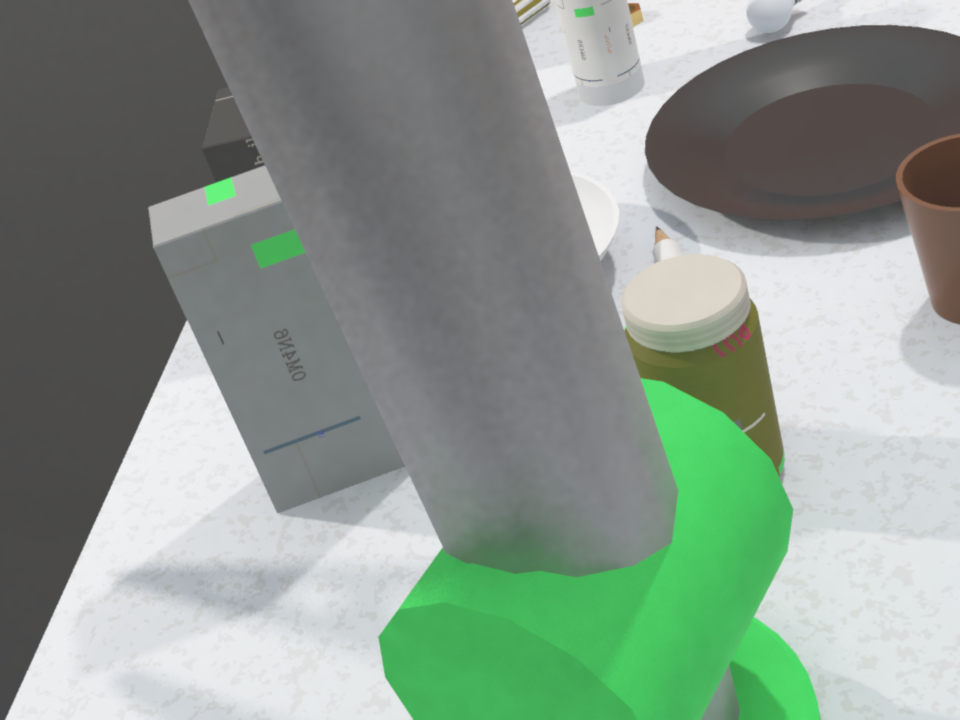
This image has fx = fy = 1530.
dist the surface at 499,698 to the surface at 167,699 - 258 mm.
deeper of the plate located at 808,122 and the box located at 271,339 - The plate.
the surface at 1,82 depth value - 3622 mm.
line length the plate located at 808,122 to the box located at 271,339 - 399 mm.
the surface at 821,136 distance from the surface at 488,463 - 547 mm.
